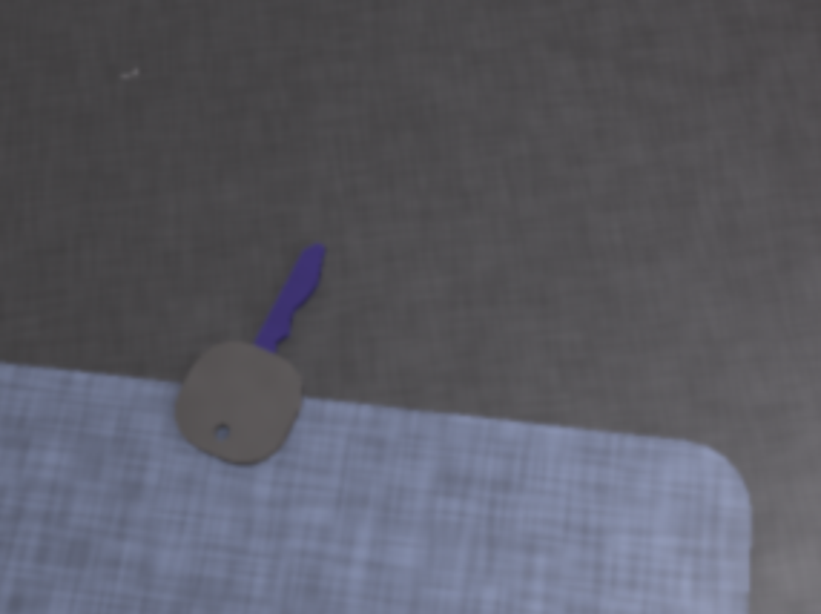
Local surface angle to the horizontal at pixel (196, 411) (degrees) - 0 deg
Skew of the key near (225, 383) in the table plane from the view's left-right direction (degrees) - 65 deg
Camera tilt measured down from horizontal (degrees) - 69 deg
